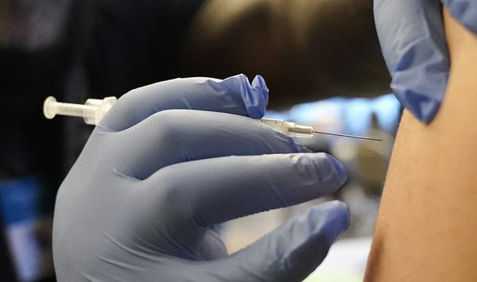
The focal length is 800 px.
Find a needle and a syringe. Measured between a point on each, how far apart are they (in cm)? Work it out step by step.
Needle: pixel (346, 135), depth: about 27.3 cm
Syringe: pixel (102, 108), depth: about 31.2 cm
Difference in the image plane: about 9.0 cm
Depth difference = 31.2 - 27.3 = 3.9 cm
Total distance = sqrt(difference in the image plane^2 + depth difference^2) = sqrt(9.0^2 + 3.9^2) = 9.8 cm
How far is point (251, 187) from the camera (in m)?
0.251
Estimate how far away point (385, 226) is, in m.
0.240
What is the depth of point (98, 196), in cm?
26.9
